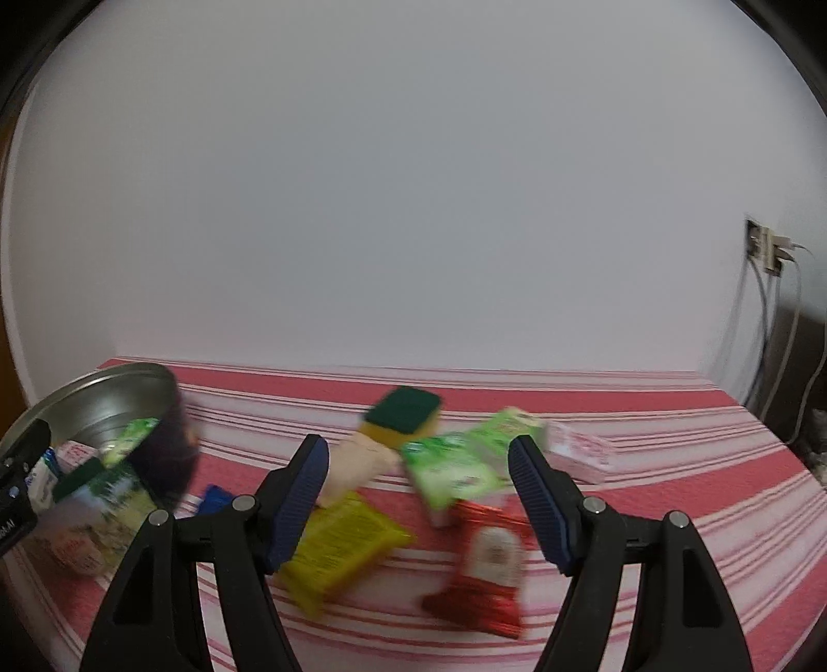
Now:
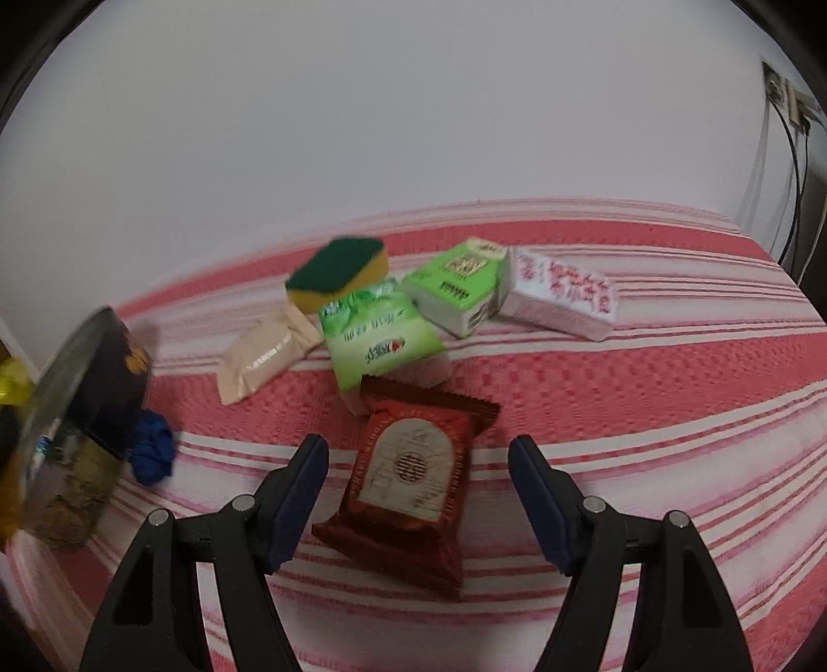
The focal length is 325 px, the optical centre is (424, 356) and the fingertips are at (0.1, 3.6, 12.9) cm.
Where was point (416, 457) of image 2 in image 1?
[498, 549]
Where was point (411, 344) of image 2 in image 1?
[483, 481]
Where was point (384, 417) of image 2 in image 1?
[474, 525]
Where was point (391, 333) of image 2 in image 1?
[467, 472]
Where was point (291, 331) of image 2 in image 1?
[371, 456]
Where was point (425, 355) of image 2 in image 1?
[493, 490]
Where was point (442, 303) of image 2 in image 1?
[497, 454]
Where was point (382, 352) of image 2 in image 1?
[463, 484]
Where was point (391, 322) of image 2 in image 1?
[465, 464]
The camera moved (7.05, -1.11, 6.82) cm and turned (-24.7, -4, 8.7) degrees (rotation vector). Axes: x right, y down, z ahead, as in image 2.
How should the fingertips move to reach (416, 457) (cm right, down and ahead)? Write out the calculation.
Match in image 1: (498, 549)
Lens distortion: too large to triangulate
Estimated depth ≈ 12.3 cm
Right of the camera ≈ -0.3 cm
Down from the camera ≈ 4.0 cm
Offset = (right, down, depth) - fingertips = (-0.3, 4.0, 12.3) - (0.1, 3.6, 12.9) = (-0.4, 0.4, -0.6) cm
Would closing now pinch that exact spot? yes
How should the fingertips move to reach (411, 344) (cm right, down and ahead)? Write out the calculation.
Match in image 1: (483, 481)
Lens distortion: small
Corrected for the turn = (483, 481) rotated by (24.7, 4, -8.7) degrees = (510, 325)
Disparity in x = 510 - 411 = 99 px
Pixels from centre = 510 - 424 = 86 px
Depth = (focal length * move right - pixels from centre * move ahead) / disparity = (325 * 7.05 - 86 * 6.82) / 99 = (2291.25 - 586.52) / 99 = 1704.73 / 99 = 17.2 cm
Right of the camera = (x - centre x) * depth / focal length = (411 - 424) * 17.2 / 325 = -0.7 cm
Down from the camera = (y - centre y) * depth / focal length = (344 - 356) * 17.2 / 325 = -0.6 cm
Offset = (right, down, depth) - fingertips = (-0.7, -0.6, 17.2) - (0.1, 3.6, 12.9) = (-0.8, -4.2, 4.3) cm
Would closing now pinch that exact spot? no
